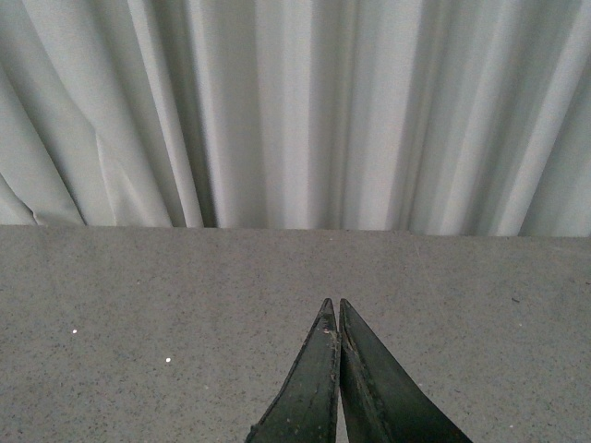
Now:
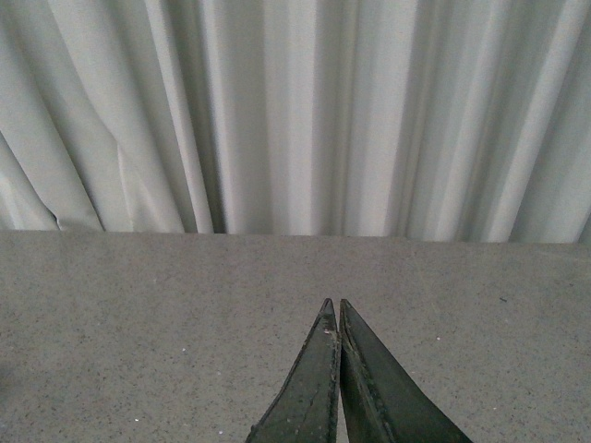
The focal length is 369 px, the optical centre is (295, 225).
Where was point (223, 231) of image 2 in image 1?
[214, 224]
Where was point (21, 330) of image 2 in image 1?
out of view
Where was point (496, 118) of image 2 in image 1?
[508, 103]
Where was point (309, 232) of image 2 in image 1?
[306, 225]
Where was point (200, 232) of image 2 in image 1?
[189, 226]
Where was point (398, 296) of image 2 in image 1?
[402, 297]
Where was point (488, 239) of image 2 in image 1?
[497, 233]
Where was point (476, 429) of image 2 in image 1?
out of view
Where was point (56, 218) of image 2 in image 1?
[32, 211]
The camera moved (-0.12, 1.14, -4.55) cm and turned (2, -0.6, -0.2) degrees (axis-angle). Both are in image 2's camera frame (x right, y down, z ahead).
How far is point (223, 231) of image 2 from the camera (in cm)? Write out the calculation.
Match in image 1: (214, 224)
Lens distortion: small
Corrected for the turn = (214, 224) rotated by (-2, 0.6, 0.2) degrees = (218, 237)
Shift in y = 237 - 231 = 6 px, too small to triangulate
Depth by eye ≈ 72.0 cm
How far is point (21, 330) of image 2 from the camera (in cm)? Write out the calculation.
Match in image 1: out of view, so can't triangulate
Depth by eye ≈ 47.8 cm
